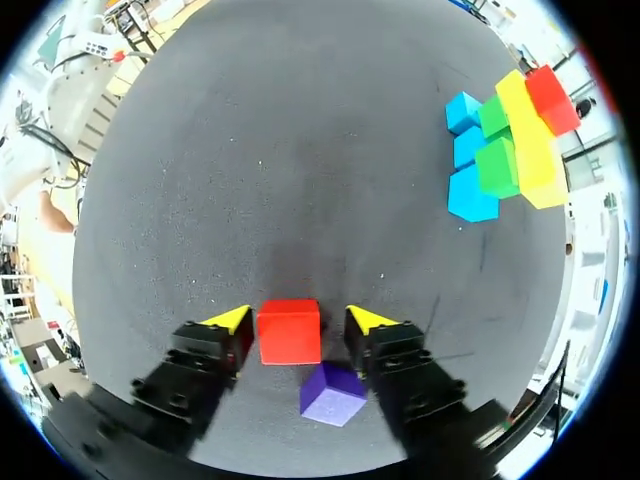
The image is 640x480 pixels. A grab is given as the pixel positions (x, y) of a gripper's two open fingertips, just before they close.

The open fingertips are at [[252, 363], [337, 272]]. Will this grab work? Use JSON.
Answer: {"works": true}

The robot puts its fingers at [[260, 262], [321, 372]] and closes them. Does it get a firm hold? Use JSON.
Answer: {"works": false, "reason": "blocked"}

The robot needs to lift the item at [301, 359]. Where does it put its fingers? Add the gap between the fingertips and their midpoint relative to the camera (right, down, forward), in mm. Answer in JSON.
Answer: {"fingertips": [[248, 322], [337, 321]], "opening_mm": 52, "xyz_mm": [-8, 52, 114]}

